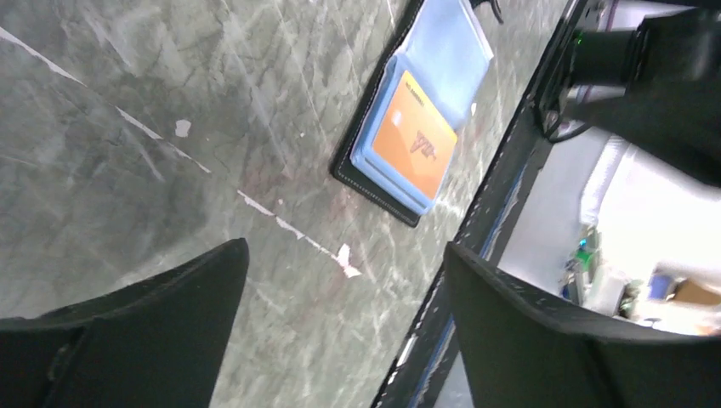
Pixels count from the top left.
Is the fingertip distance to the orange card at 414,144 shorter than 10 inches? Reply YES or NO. YES
